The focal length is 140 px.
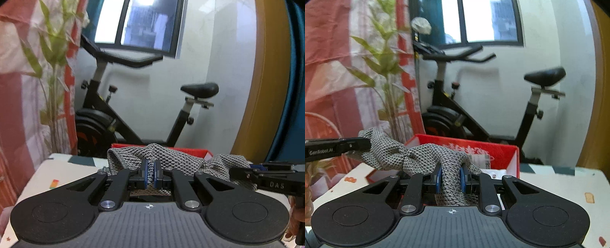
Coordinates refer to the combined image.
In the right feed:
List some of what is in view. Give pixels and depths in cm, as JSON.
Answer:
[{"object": "open red box", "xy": [499, 155], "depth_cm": 36.2}, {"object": "exercise bike", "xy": [464, 115], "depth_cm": 89.2}, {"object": "green plant", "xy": [389, 76], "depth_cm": 60.1}, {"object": "white patterned cover", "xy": [553, 183], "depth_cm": 34.6}]

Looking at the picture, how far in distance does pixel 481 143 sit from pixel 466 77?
2.728ft

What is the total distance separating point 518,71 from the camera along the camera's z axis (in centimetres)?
87.0

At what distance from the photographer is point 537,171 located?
0.42 m

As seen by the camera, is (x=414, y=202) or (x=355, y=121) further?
(x=355, y=121)

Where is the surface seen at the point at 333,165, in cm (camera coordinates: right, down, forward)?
(-45.0, 12.2, 39.1)

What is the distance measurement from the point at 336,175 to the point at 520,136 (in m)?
0.95

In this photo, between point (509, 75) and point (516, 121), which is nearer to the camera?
point (509, 75)

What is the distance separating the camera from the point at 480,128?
0.88 metres

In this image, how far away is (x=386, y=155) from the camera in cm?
17.6

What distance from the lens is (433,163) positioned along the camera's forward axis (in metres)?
0.14

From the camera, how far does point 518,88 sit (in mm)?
919

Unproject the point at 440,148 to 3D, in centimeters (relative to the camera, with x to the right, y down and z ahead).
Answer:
(-1.1, 1.6, 14.3)

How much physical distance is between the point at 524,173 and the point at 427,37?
4.609 ft

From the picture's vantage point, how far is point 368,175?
271 millimetres

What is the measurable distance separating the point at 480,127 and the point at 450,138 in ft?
1.70

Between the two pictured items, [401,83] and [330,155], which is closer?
[330,155]

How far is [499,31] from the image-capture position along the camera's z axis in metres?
0.91
